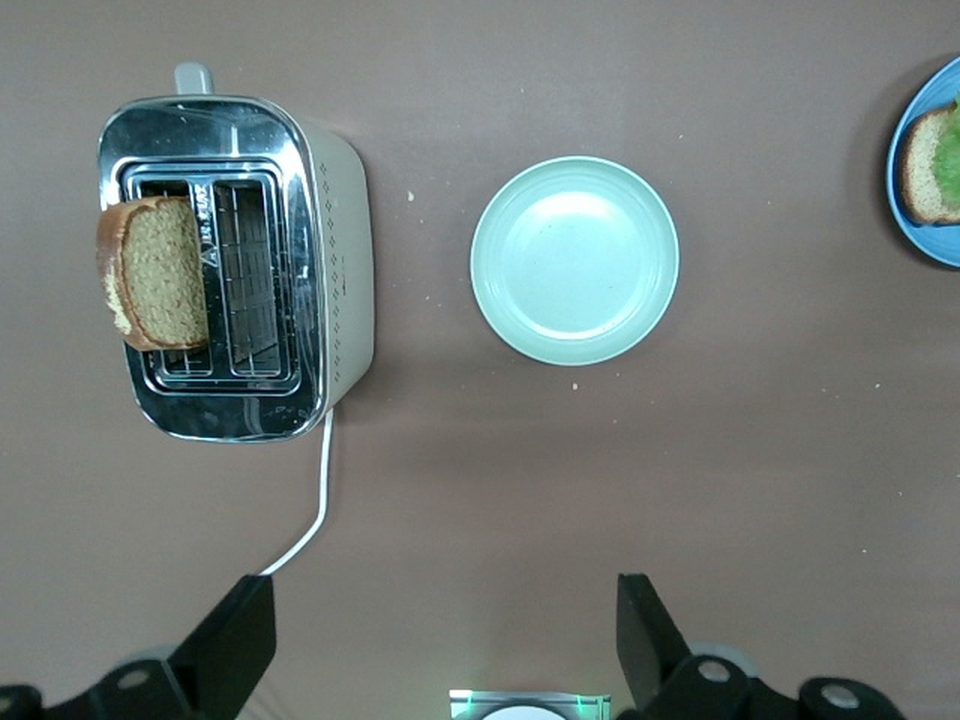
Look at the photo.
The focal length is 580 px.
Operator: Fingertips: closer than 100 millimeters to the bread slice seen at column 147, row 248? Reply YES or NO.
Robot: NO
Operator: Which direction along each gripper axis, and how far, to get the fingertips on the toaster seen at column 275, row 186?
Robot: left 134 millimeters, then up 164 millimeters, then forward 248 millimeters
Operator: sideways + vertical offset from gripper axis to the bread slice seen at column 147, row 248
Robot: left 215 millimeters, then up 121 millimeters
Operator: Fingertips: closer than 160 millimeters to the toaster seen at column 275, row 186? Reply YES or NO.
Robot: NO
